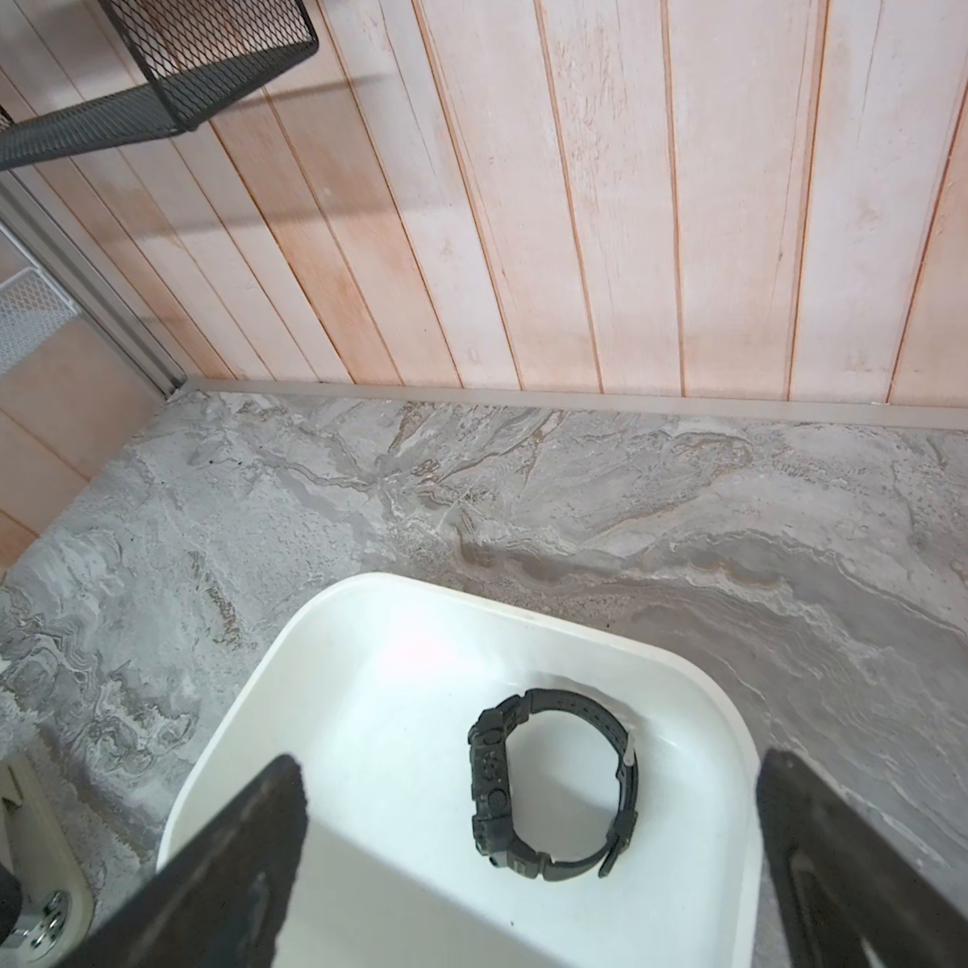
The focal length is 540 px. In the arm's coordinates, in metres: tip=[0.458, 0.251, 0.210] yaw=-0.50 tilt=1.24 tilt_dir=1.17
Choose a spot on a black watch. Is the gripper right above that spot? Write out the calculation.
Black watch: at (507, 852)
Spot straight below the gripper: (662, 931)
Error right in the picture ≈ -0.057 m
Error up in the picture ≈ 0.023 m
Picture right, in the arm's axes = (cos(yaw), sin(yaw)) = (cos(-0.50), sin(-0.50)) = (0.878, -0.479)
Picture up, in the arm's axes = (-sin(yaw), cos(yaw)) = (0.479, 0.878)
Move = error right * picture right + error up * picture up = -0.057 * (0.878, -0.479) + 0.023 * (0.479, 0.878) = (-0.039, 0.047) m
Target = tip + move = (0.458, 0.251) + (-0.039, 0.047) = (0.419, 0.298) m
Length of the move = sqrt((-0.039)^2 + 0.047^2) = 0.061 m
Lined up (within 0.02 m)? 0.061 >= 0.02, so no
